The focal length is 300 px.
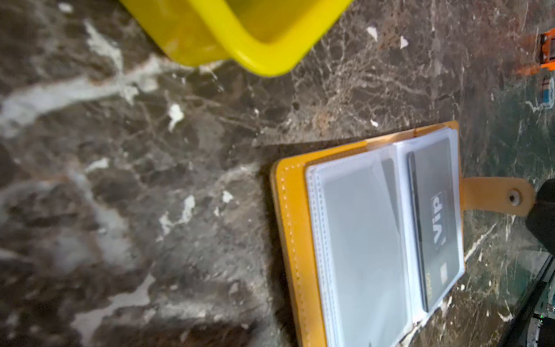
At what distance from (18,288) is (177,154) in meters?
0.04

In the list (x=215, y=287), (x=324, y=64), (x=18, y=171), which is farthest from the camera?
(x=324, y=64)

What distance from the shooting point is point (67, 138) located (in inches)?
2.99

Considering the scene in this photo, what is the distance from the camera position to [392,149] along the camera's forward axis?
0.451 ft

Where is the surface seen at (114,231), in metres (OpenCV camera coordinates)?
(-0.040, 0.014, 0.080)

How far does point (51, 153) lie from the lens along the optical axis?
74mm

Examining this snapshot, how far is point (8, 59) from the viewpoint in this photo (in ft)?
0.23

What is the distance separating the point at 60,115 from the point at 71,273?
34 mm

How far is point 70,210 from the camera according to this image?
7.6 cm

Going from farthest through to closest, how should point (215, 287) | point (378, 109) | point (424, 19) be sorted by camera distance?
point (424, 19), point (378, 109), point (215, 287)

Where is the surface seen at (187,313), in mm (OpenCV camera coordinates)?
(-26, 39, 90)

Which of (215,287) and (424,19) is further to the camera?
(424,19)

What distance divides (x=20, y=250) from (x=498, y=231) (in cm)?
33.6

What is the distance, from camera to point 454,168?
0.18m

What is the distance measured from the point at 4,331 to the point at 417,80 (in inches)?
7.48

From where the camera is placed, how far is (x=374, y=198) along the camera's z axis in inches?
4.98

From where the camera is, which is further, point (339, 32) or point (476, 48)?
point (476, 48)

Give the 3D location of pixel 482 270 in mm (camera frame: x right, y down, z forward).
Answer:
(182, 80, 237)

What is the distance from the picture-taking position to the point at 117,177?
81 mm

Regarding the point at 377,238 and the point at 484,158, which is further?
the point at 484,158

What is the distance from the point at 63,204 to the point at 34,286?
0.02 meters

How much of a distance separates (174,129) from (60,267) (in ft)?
0.14

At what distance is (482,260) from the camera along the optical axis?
237 mm
